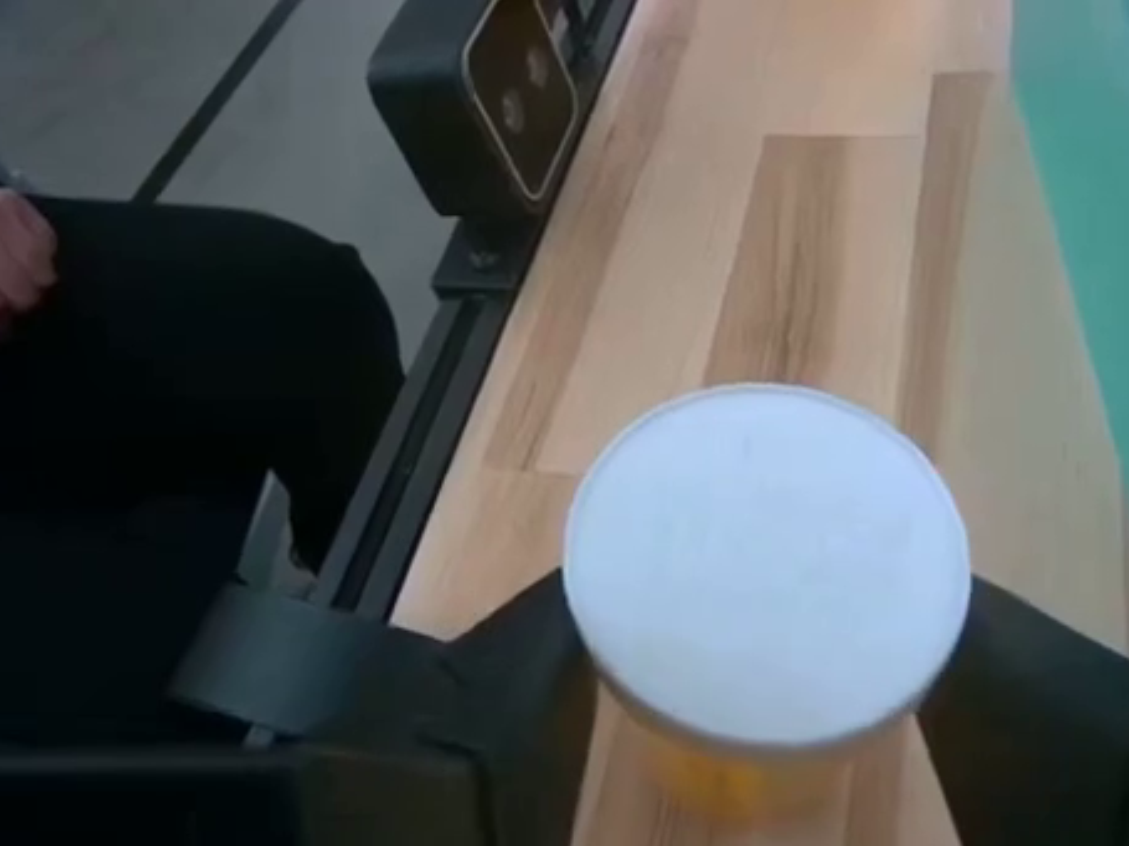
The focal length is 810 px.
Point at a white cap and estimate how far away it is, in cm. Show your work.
Position in the image: (767, 556)
Endpoints: (564, 565), (966, 565)
Apparent span = 966 - 564 = 402 px
True span ≈ 4.0 cm
Depth = focal length · true span / apparent span = 810 · 4.0 / 402 = 8.1 cm
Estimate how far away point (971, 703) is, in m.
0.083
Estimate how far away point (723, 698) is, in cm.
7.4
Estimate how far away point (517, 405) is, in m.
0.190
